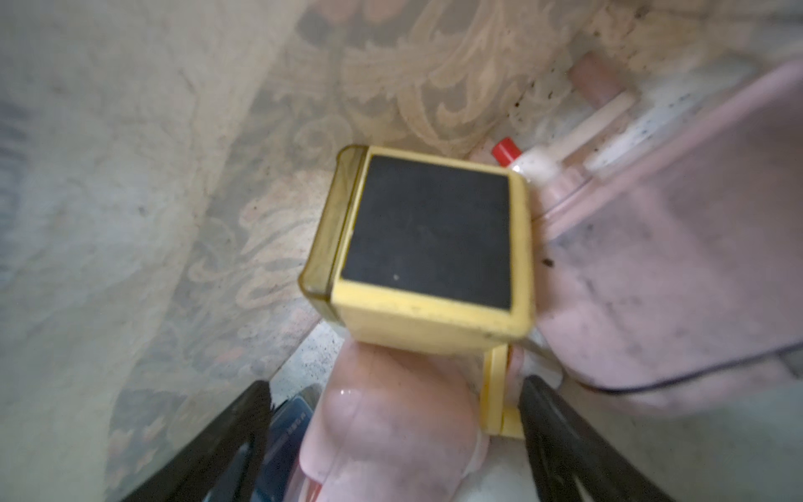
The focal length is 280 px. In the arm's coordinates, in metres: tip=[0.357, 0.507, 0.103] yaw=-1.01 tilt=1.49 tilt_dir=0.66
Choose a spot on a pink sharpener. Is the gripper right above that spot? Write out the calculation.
Pink sharpener: pixel (390, 417)
Where the gripper would land: (481, 446)
Gap right in the picture ≈ -0.020 m
Gap up in the picture ≈ 0.008 m
Picture right, in the arm's axes = (cos(yaw), sin(yaw)) = (cos(-1.01), sin(-1.01)) = (0.532, -0.847)
Picture up, in the arm's axes = (-sin(yaw), cos(yaw)) = (0.847, 0.532)
Move = gap right · picture right + gap up · picture up = -0.020 · (0.532, -0.847) + 0.008 · (0.847, 0.532) = (-0.004, 0.021) m
New position = tip + move = (0.357, 0.507) + (-0.004, 0.021) = (0.353, 0.528) m
Length of the move = √((-0.004)² + 0.021²) = 0.021 m
Lined up (within 0.02 m)? 0.021 ≥ 0.02, so no
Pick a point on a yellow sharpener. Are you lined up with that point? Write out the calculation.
Yellow sharpener: pixel (425, 243)
Where the gripper would land: (481, 446)
Gap right in the picture ≈ 0.046 m (measured parallel to the ground, though from here the point appears left of the landing spot)
Gap up in the picture ≈ 0.008 m
Picture right, in the arm's axes = (cos(yaw), sin(yaw)) = (cos(-1.01), sin(-1.01)) = (0.532, -0.847)
Picture up, in the arm's axes = (-sin(yaw), cos(yaw)) = (0.847, 0.532)
Move = gap right · picture right + gap up · picture up = 0.046 · (0.532, -0.847) + 0.008 · (0.847, 0.532) = (0.031, -0.035) m
New position = tip + move = (0.357, 0.507) + (0.031, -0.035) = (0.388, 0.472) m
Length of the move = √(0.031² + (-0.035)²) = 0.047 m
Lined up (within 0.02 m)? 0.047 ≥ 0.02, so no
